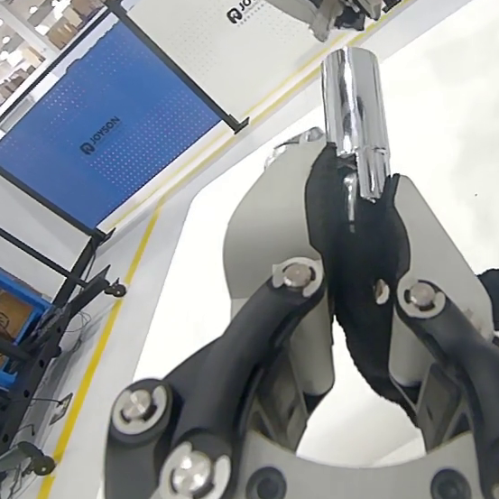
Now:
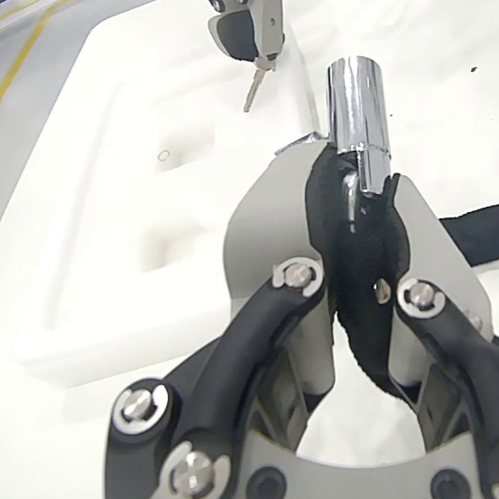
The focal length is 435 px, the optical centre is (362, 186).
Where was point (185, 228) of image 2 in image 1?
hidden
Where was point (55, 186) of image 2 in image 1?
[173, 344]
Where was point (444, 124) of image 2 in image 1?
out of view
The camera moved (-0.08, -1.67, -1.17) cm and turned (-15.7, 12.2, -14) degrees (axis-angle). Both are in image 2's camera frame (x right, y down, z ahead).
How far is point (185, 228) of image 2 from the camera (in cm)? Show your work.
Match in image 1: hidden, so can't triangulate
Depth by eye ~ 30.0 cm
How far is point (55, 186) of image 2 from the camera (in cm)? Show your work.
Match in image 1: (173, 344)
Lens distortion: too large to triangulate
Depth by eye ~ 41.6 cm
